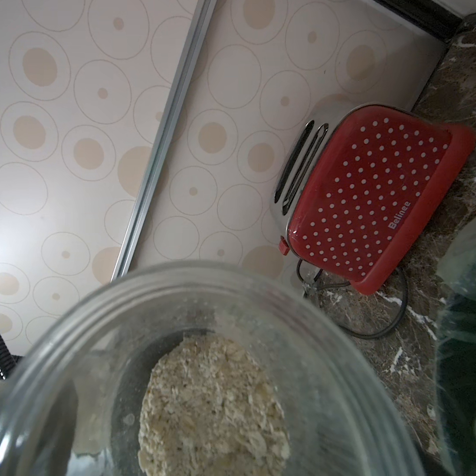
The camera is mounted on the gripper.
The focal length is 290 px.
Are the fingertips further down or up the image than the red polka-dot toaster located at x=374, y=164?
down
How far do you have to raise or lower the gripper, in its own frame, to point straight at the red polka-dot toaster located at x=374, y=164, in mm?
down 39
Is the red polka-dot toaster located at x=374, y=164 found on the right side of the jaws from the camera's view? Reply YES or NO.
YES
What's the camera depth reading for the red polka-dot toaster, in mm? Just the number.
417
